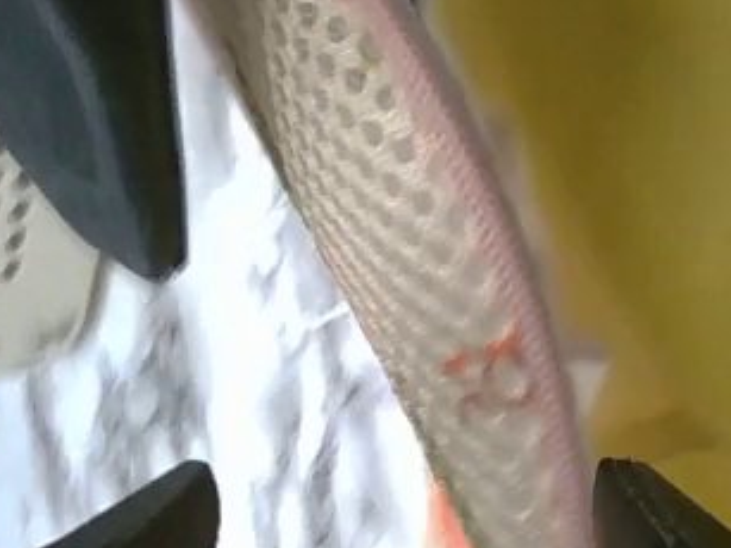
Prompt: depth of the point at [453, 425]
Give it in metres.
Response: 0.094 m

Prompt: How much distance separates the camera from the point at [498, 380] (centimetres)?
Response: 9.0 cm

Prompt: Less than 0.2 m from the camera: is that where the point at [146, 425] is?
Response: No

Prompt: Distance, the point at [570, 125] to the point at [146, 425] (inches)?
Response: 8.6 in

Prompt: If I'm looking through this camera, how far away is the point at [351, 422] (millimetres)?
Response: 296 mm

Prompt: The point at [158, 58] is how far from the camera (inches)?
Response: 3.7 in

